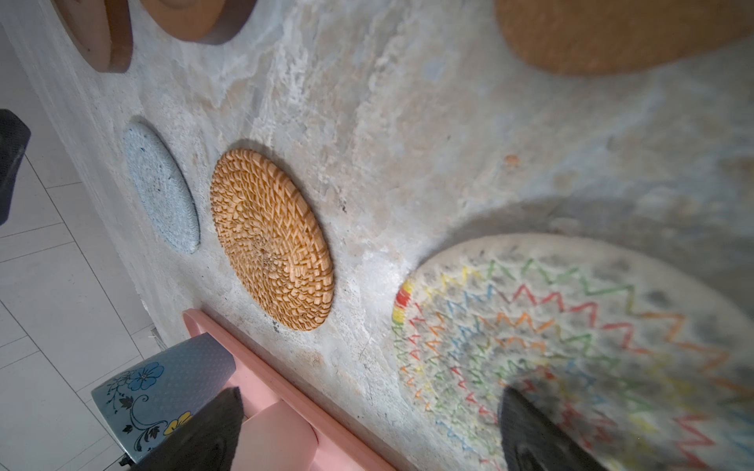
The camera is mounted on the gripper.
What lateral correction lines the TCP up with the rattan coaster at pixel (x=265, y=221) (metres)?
0.052 meters left.
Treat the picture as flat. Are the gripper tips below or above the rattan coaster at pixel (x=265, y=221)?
Below.
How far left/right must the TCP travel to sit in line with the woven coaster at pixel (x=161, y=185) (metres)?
0.160 meters left.
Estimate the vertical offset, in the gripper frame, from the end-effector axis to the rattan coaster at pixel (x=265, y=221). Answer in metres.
0.037 meters up.
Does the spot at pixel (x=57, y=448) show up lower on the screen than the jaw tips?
Yes.
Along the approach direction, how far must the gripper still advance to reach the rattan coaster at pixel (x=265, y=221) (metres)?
0.076 meters.
